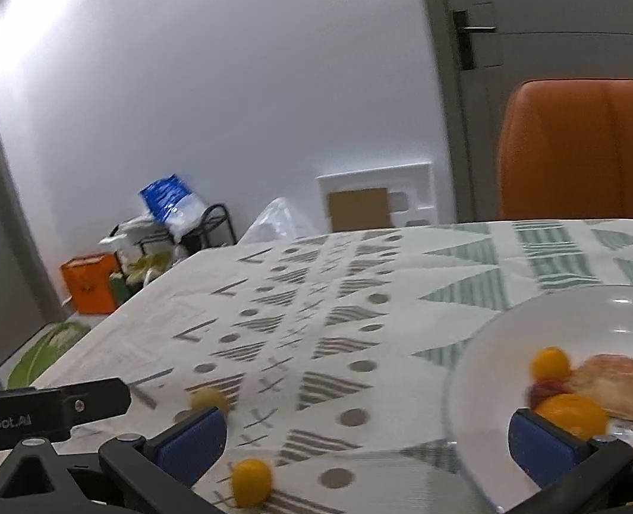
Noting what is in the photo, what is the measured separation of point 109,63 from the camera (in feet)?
6.251

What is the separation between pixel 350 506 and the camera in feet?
0.647

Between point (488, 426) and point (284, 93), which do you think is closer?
point (488, 426)

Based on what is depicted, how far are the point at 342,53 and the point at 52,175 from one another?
1855mm

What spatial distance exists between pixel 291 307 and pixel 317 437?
0.559 feet

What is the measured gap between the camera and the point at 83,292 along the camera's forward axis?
7.844ft

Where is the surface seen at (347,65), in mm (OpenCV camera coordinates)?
(102, -741, 1595)

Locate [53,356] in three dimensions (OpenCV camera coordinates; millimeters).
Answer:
(-1452, 496, 2076)

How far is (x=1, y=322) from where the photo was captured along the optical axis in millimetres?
2188

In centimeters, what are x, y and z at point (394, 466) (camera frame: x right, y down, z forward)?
(4.0, 11.1, 21.5)

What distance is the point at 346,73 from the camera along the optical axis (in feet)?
5.292

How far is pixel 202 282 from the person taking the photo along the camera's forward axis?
0.526m

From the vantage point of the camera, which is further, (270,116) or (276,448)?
(270,116)

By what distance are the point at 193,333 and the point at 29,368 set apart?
7.375ft

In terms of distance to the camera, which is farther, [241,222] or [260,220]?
[241,222]

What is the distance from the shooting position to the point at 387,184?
5.606ft

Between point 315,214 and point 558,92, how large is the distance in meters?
1.319

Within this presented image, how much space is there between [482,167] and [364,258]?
1.296 metres

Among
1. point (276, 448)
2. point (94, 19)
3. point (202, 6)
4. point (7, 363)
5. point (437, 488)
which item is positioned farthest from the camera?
point (7, 363)

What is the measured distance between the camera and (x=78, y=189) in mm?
2281

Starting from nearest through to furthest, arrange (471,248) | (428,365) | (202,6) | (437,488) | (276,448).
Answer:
(437,488) < (276,448) < (428,365) < (471,248) < (202,6)

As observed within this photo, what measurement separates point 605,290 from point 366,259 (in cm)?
25.5

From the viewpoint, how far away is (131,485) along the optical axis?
0.067 metres
